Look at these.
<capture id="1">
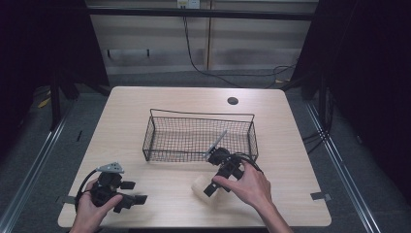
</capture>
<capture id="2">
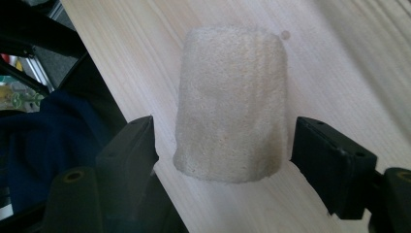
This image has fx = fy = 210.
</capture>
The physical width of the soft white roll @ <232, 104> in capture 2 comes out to 2 inches.
